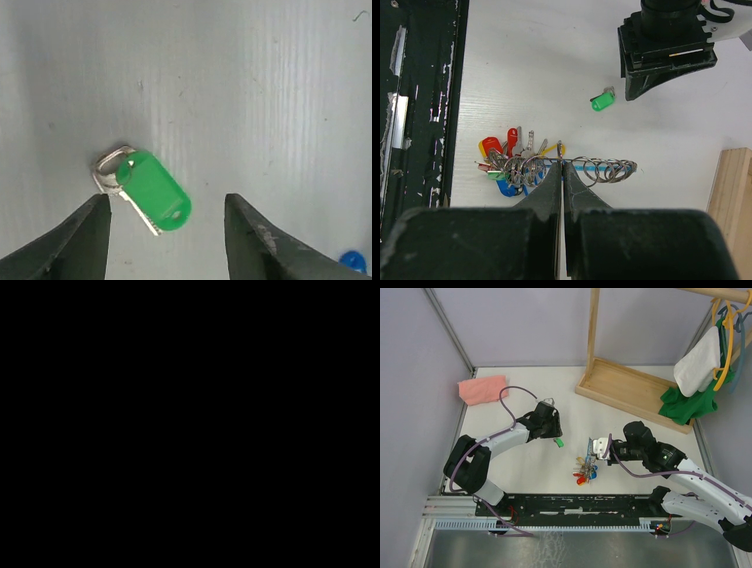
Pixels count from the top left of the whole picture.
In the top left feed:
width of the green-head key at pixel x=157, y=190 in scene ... 2.4 cm
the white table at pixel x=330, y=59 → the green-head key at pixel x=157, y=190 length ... 11.4 cm
